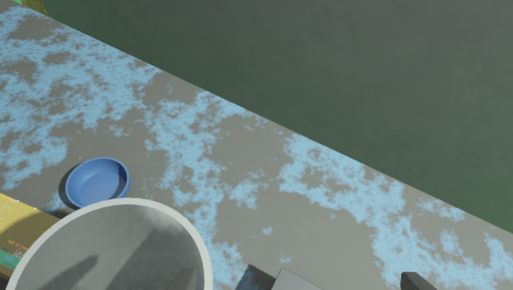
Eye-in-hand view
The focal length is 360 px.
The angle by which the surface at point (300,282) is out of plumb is 90°.
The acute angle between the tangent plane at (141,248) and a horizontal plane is 89°.
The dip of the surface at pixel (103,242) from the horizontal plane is 89°.
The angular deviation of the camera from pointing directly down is 37°.
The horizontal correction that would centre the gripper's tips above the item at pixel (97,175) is 0.21m.
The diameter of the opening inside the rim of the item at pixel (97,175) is 0.05m.
